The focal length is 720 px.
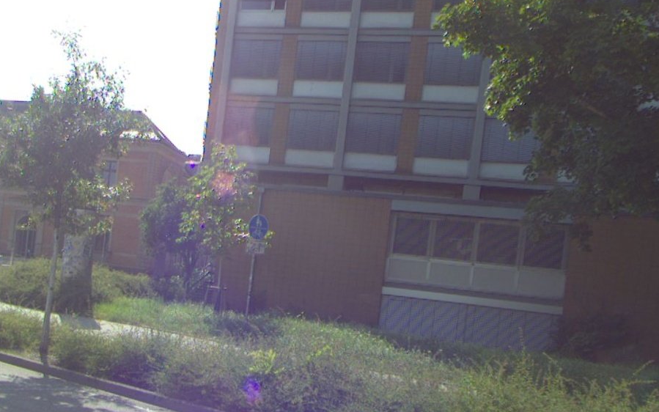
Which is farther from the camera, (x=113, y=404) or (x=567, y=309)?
(x=567, y=309)

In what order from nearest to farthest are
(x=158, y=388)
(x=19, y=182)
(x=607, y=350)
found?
(x=158, y=388) → (x=19, y=182) → (x=607, y=350)

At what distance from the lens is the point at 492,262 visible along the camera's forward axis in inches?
1008

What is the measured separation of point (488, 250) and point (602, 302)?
3.77 m

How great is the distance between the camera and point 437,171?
3887cm

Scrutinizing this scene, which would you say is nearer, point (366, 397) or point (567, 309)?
point (366, 397)

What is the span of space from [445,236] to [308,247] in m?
4.79

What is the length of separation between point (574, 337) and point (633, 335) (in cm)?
246

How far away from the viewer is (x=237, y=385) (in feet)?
28.7

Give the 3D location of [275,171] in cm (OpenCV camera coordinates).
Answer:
(-300, -180, 3973)

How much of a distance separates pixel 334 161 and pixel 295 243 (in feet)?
43.2

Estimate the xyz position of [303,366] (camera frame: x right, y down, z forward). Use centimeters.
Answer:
(-32, 193, 899)

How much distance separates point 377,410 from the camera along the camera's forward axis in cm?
768

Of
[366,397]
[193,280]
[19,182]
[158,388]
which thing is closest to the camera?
[366,397]

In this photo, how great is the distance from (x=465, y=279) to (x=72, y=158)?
1748 centimetres

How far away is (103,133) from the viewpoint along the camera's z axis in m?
11.4

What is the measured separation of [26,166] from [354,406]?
7.24m

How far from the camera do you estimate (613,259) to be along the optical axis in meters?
24.8

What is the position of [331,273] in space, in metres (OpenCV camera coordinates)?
(0.05, 2.36, 26.50)

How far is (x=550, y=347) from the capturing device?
23.4 meters

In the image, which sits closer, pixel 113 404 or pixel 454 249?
pixel 113 404

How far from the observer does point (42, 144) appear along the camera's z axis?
1132 cm

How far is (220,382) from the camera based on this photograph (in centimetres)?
894
